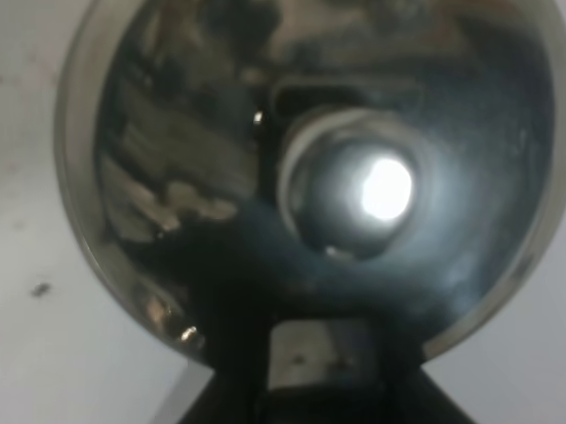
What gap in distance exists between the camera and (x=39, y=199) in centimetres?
23.3

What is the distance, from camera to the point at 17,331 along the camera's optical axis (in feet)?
0.911

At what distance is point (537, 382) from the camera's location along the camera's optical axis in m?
0.412

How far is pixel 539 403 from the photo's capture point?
16.28 inches

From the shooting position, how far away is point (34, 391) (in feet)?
1.057

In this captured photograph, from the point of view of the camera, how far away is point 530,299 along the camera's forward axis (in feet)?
1.339

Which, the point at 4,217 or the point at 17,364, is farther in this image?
the point at 17,364

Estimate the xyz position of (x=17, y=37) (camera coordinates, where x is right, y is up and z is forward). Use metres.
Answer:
(-0.076, 0.050, 0.182)

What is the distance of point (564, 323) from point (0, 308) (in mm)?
327

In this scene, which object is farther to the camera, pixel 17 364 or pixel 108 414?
pixel 108 414

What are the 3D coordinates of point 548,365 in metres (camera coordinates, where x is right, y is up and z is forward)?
(0.171, -0.099, 0.408)

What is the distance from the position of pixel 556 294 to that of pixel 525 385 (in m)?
0.066

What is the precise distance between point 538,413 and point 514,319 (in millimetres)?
64

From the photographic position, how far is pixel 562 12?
0.374 meters

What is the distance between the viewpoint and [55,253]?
0.262m

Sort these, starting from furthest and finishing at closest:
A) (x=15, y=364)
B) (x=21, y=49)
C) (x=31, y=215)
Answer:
1. (x=15, y=364)
2. (x=31, y=215)
3. (x=21, y=49)

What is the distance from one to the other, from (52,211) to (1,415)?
0.426 feet

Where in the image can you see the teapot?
[317, 162]
